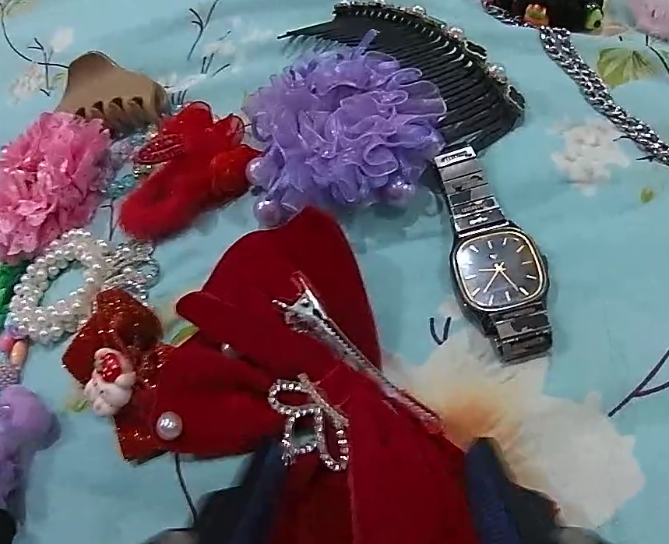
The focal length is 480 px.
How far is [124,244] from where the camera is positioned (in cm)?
19.2

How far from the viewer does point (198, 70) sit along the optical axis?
0.250 metres

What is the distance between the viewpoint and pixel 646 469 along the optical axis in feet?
0.318

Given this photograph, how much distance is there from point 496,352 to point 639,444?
4.9 centimetres

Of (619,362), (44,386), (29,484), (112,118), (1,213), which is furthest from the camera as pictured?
(112,118)

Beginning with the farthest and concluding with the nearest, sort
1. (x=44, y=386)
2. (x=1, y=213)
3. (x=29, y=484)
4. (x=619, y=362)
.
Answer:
(x=1, y=213) → (x=44, y=386) → (x=29, y=484) → (x=619, y=362)

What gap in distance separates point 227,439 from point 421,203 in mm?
102

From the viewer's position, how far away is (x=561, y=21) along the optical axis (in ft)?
0.661

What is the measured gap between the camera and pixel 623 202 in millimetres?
146

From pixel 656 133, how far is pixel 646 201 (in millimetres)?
40

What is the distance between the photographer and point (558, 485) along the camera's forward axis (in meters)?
0.102

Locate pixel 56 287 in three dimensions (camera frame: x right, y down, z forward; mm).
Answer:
(-133, 4, 202)

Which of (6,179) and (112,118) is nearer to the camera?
(6,179)

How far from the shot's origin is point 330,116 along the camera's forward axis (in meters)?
0.155

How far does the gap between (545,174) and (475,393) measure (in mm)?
86

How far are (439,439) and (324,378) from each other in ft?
0.109

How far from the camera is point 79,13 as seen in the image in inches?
12.50

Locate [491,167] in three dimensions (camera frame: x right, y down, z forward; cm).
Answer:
(5.7, -3.9, 16.6)

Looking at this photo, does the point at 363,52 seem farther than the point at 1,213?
No

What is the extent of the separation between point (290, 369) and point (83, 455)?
9.0cm

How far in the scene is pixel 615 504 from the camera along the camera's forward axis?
9.4 cm

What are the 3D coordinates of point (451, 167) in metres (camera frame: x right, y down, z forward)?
(0.041, -0.037, 0.163)

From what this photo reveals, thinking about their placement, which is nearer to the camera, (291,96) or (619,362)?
(619,362)
